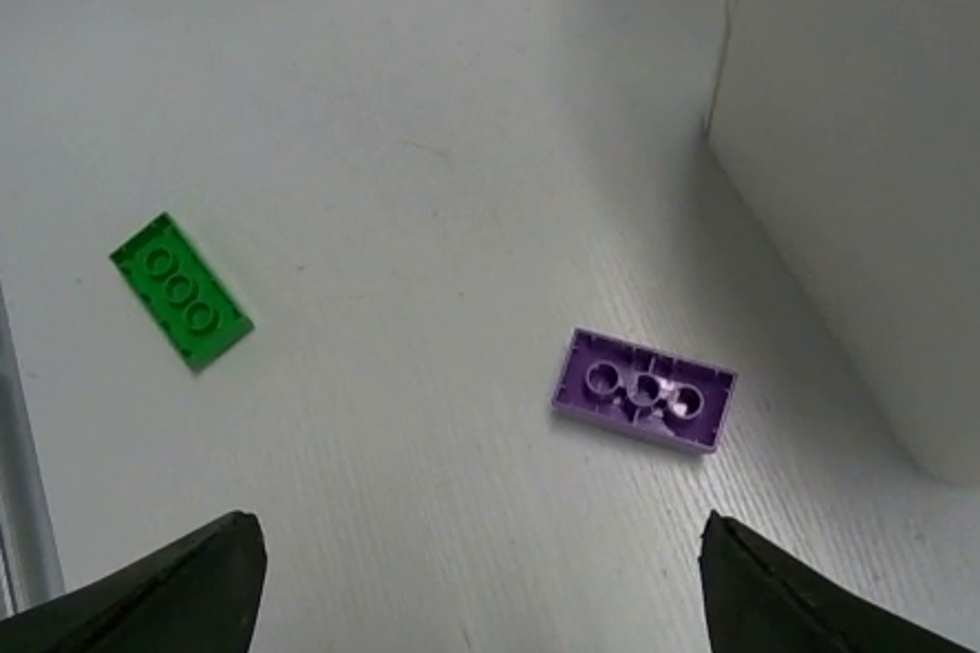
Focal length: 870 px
In the camera image, does the purple two-by-four plastic brick at (632, 389) fail to be on the gripper's right?
=> no
Suppose the image is mirrored so that its top and bottom trade places. Is the green brick at (190, 305) then on the left or right side?
=> left
Trading the positions of the purple two-by-four plastic brick at (632, 389) and the green brick at (190, 305), which of them, the green brick at (190, 305) or the purple two-by-four plastic brick at (632, 389), moves to the right?
=> the green brick
